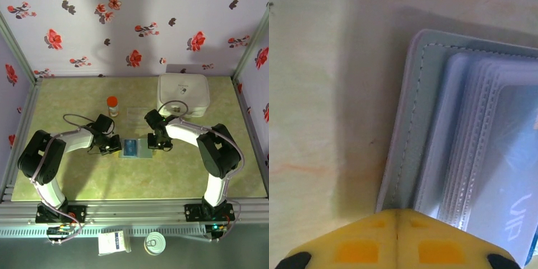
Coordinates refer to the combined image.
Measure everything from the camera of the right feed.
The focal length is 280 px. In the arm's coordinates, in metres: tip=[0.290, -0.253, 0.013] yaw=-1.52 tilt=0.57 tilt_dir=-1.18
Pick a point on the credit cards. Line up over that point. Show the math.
Credit cards: pixel (516, 154)
Going straight down, the gripper lands at: (397, 206)
Error right in the picture ≈ 0.040 m
Error up in the picture ≈ 0.015 m
Picture right, in the arm's axes = (cos(yaw), sin(yaw)) = (cos(-1.52), sin(-1.52)) = (0.051, -0.999)
Picture up, in the arm's axes = (-sin(yaw), cos(yaw)) = (0.999, 0.051)
Move = error right × picture right + error up × picture up = 0.040 × (0.051, -0.999) + 0.015 × (0.999, 0.051) = (0.017, -0.039) m
Goal = tip + move = (0.290, -0.253) + (0.017, -0.039) = (0.307, -0.292) m
Distance to move = √(0.017² + (-0.039)²) = 0.043 m
Lined up before the move (within 0.02 m)? 0.043 ≥ 0.02, so no
